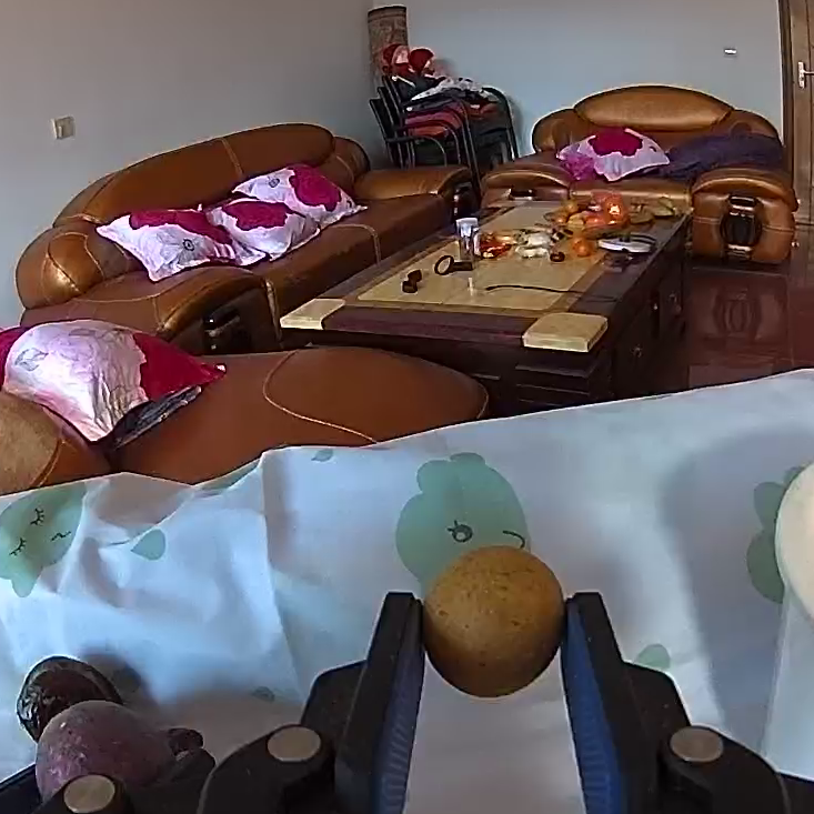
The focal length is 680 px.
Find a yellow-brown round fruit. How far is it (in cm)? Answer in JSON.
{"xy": [493, 621], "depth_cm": 10.9}
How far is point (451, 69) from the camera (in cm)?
392.3
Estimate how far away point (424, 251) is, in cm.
195.3
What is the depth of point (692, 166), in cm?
304.5
